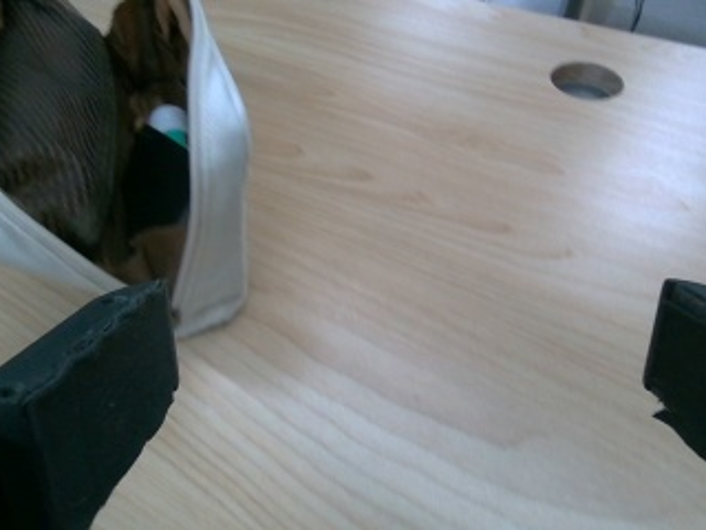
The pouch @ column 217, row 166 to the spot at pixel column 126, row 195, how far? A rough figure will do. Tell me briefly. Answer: Straight line: 69 mm.
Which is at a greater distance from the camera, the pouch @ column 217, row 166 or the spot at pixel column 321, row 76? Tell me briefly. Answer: Probably the spot at pixel column 321, row 76.
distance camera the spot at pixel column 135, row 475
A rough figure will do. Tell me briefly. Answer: Depth: 186 mm.
